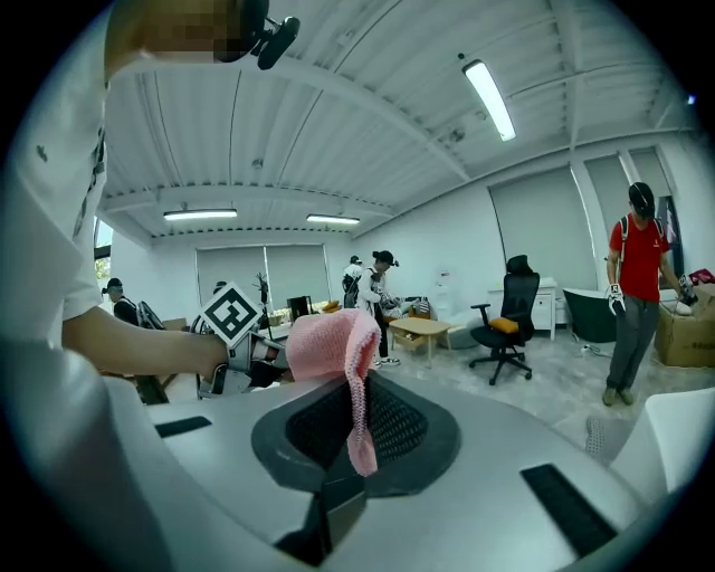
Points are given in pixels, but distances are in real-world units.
[INFO] distance from the point at column 346, row 152 to the point at column 275, row 161: 0.94 meters
[INFO] the point at column 208, row 345–the point at column 502, row 234 distance: 3.58 meters
[INFO] straight-line distance the point at column 499, row 236 to the point at column 318, row 298: 4.45 meters
[INFO] range to the point at column 499, row 236: 2.36 meters
[INFO] camera-nearest of the point at column 494, row 359 and the point at column 208, row 345: the point at column 208, row 345
[INFO] depth at the point at column 275, row 161: 1.74 meters
[INFO] the point at column 346, row 152 z-depth: 1.88 meters
[INFO] the point at column 318, row 298/the point at column 502, row 234 closer to camera: the point at column 502, row 234
